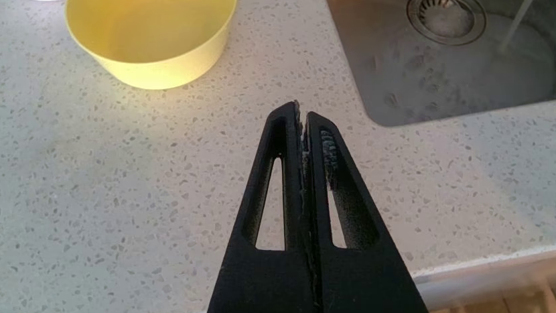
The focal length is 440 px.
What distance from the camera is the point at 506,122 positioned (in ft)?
1.025

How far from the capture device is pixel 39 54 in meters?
0.326

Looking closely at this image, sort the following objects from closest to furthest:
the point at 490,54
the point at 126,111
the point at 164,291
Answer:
the point at 164,291 < the point at 126,111 < the point at 490,54

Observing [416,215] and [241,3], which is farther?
[241,3]

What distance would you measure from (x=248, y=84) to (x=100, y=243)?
14.9 cm

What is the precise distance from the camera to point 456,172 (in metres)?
0.295

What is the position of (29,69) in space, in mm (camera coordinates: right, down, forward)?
(-191, -67, 320)

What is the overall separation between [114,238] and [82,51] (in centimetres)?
15.5

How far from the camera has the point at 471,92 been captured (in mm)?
580

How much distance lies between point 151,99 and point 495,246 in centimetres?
24.7

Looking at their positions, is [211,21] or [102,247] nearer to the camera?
[102,247]

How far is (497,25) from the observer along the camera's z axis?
2.114ft

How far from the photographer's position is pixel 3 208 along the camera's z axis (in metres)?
0.272

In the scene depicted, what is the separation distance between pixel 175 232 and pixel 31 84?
164mm

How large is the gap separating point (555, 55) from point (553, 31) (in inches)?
1.84

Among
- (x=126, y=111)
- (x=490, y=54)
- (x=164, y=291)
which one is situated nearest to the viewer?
(x=164, y=291)

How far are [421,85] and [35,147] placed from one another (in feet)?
1.542

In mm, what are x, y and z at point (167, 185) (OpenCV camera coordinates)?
(-72, 19, 283)

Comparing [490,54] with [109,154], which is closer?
[109,154]

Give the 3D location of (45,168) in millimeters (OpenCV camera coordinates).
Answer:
(-157, 8, 285)

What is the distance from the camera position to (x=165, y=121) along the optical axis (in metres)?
0.304

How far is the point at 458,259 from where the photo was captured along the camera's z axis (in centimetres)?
26.9

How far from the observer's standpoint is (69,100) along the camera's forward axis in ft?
1.014
